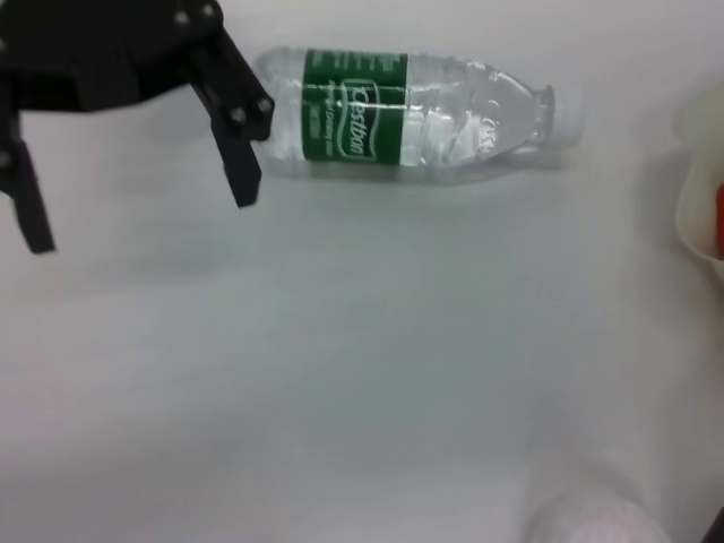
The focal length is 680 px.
Can you tell if the spot at <231, 451> is closer to the camera than the spot at <6, 198>? True or false? true
Estimate the camera's range to the spot at <408, 51>. Answer in a sentence. The z-distance from the camera to the spot at <408, 51> is 449 millimetres.
Please report the distance between the lens and the spot at <181, 487>. Answer in a sentence. From the lens, the spot at <181, 487> is about 298 millimetres away.
Where along the depth axis is the spot at <603, 424>, counting from the camera? Answer in a sentence. The distance from the camera to the spot at <603, 424> comes out to 315 millimetres.
Estimate depth: the spot at <463, 338>. Answer in a sentence. In this image, the depth of the spot at <463, 338> is roughly 337 millimetres.
Checking: how far is the spot at <697, 395> from my camera right now? Tell me briefly. The spot at <697, 395> is at a depth of 323 millimetres.
